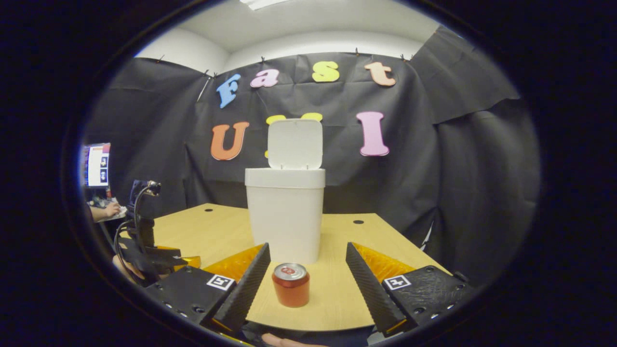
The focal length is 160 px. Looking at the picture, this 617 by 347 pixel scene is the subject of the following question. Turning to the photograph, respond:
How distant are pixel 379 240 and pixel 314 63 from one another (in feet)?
4.517

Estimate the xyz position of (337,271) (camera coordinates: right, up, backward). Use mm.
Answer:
(76, -292, -350)

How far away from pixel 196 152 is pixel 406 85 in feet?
5.441

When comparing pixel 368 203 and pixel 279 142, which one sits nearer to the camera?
pixel 279 142

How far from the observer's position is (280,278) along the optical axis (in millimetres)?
203

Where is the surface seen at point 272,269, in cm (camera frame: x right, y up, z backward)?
(-10.6, -29.0, -35.3)

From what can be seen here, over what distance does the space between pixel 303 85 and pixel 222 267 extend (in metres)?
1.157

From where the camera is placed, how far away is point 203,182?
960 mm

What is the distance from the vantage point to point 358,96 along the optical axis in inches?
32.17

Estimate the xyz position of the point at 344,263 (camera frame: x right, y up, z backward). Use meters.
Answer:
(0.103, -0.287, -0.389)

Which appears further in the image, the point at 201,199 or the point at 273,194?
the point at 201,199

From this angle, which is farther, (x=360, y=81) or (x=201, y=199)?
(x=201, y=199)

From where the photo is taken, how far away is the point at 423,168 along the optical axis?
0.728m

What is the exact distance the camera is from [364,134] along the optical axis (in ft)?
2.615

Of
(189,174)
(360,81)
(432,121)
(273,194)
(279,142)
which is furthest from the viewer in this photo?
(189,174)

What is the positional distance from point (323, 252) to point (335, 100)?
94.6cm

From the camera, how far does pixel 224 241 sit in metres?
0.473

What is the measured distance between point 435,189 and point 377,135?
1.740 feet

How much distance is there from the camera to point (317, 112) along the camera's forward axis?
2.858ft

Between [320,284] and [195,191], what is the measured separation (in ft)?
3.850

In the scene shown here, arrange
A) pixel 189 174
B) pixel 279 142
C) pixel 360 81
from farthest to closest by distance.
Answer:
pixel 189 174, pixel 360 81, pixel 279 142

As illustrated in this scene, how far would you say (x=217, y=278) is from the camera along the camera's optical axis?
0.063 meters

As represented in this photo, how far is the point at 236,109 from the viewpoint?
945 millimetres
